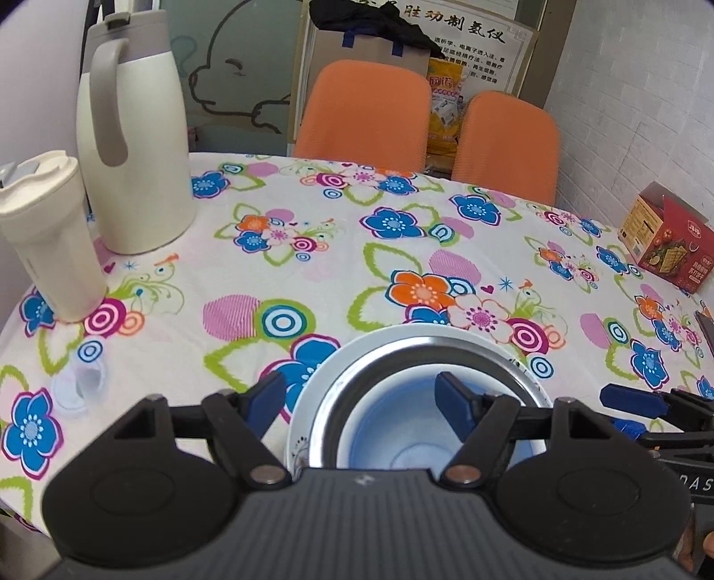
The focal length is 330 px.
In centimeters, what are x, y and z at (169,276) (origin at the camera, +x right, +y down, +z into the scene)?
(-20.2, -2.1, 29.4)

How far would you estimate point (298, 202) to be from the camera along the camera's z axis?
0.426 m

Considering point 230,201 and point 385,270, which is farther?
point 230,201

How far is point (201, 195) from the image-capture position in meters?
0.406

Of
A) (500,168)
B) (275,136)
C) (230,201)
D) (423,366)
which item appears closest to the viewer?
(423,366)

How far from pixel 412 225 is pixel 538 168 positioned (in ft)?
2.565

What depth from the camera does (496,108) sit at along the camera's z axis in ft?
2.818

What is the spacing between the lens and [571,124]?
3.310ft

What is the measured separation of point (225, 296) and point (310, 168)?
29.6 cm

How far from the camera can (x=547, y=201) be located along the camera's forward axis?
38.38 inches

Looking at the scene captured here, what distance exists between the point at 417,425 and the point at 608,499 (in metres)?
0.154

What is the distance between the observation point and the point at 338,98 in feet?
2.711

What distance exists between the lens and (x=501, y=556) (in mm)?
37

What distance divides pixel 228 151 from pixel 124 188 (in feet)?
4.519

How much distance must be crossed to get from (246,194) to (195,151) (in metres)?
1.260

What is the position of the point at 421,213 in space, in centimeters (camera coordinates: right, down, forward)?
(7.5, -11.7, 45.4)

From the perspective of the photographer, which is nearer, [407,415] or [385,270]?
[407,415]

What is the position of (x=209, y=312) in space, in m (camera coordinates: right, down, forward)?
(-0.142, 0.014, 0.274)

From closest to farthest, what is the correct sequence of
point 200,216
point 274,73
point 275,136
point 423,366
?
1. point 423,366
2. point 200,216
3. point 274,73
4. point 275,136

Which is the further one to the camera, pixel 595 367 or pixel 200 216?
pixel 200 216

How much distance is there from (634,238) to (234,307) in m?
0.734

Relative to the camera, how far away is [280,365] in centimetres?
25.2

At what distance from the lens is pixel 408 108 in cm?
82.8
